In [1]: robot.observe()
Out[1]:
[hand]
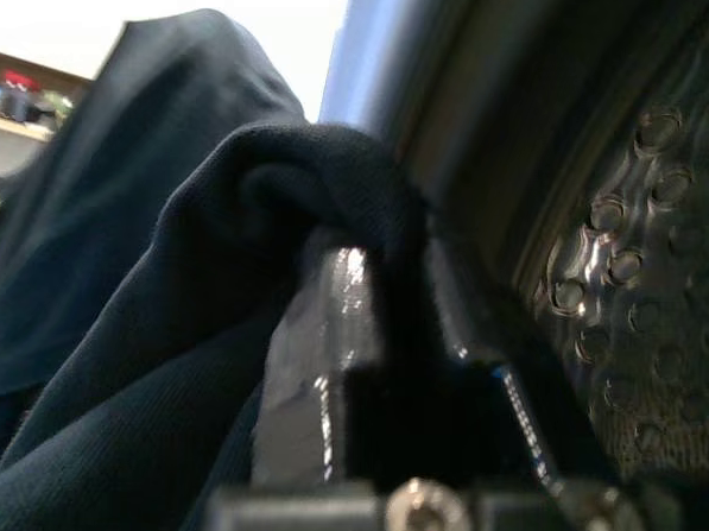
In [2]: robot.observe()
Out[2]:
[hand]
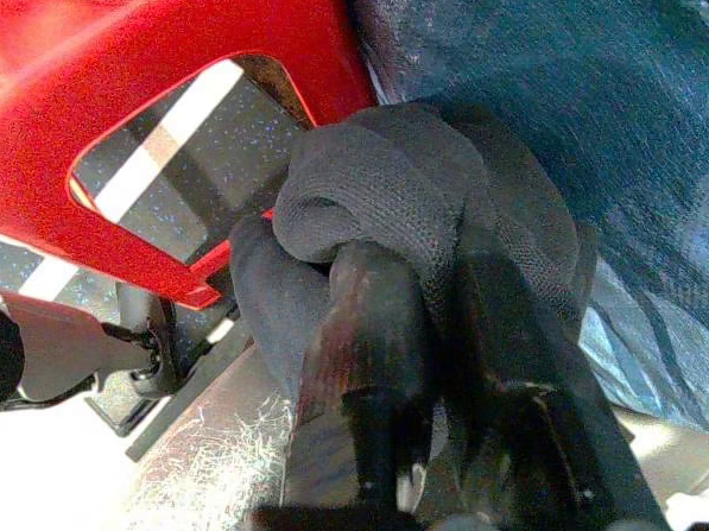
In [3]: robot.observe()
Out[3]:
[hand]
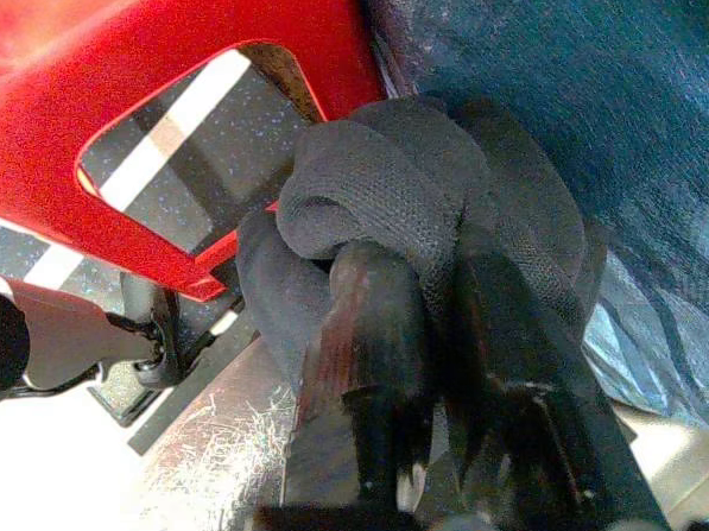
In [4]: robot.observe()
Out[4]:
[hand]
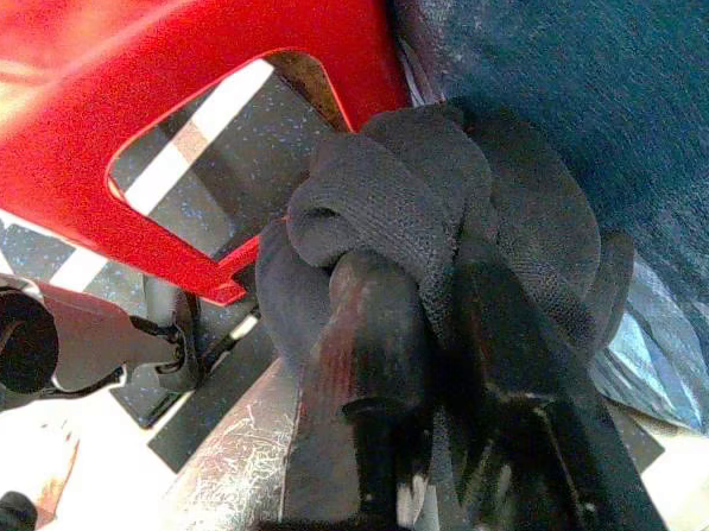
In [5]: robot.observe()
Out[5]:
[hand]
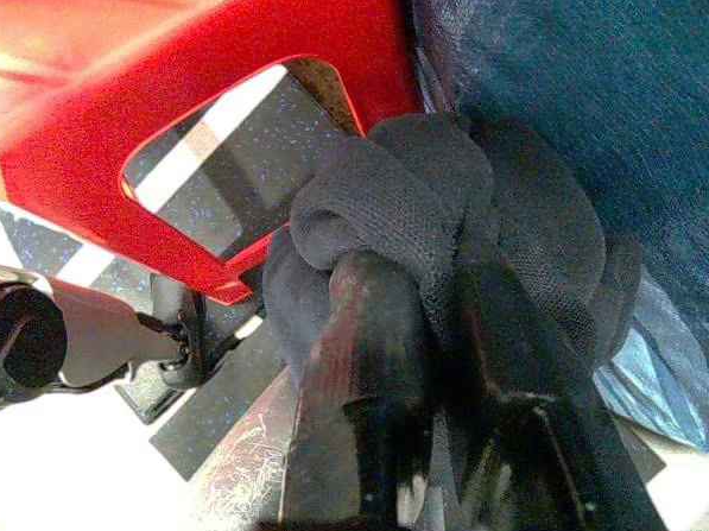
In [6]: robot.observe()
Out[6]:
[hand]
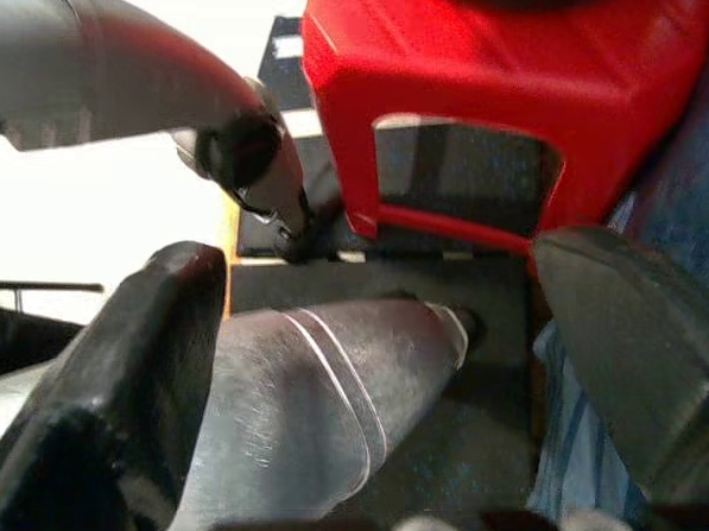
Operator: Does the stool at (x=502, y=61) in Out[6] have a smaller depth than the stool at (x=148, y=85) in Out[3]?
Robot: no
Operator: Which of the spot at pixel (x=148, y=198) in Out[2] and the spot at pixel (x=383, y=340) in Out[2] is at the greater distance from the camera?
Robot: the spot at pixel (x=148, y=198) in Out[2]
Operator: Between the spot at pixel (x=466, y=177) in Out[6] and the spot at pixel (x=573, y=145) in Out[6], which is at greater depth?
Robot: the spot at pixel (x=466, y=177) in Out[6]
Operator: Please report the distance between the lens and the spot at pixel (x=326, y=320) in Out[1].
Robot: 60 millimetres
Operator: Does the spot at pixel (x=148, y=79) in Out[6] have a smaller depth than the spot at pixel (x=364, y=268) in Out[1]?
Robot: no
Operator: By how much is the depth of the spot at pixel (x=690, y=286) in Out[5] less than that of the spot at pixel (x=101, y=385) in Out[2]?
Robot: 308 millimetres
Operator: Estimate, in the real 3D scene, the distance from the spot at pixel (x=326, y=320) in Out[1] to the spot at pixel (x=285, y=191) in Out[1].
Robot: 30 millimetres
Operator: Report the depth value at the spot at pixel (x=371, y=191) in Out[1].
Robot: 70 millimetres
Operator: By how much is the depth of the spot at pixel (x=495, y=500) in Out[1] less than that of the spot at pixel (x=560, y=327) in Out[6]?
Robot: 36 millimetres
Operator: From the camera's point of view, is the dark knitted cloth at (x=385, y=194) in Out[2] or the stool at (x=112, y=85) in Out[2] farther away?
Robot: the stool
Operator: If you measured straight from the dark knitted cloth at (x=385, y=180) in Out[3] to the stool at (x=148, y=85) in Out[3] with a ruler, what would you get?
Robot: 243 millimetres
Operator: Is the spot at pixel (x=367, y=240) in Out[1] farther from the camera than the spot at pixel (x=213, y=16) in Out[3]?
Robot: no
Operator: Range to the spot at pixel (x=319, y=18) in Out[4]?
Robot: 275 millimetres
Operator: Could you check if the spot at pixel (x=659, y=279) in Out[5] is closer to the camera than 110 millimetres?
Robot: no
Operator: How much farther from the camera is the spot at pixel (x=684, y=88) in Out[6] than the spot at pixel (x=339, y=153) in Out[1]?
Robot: 246 millimetres
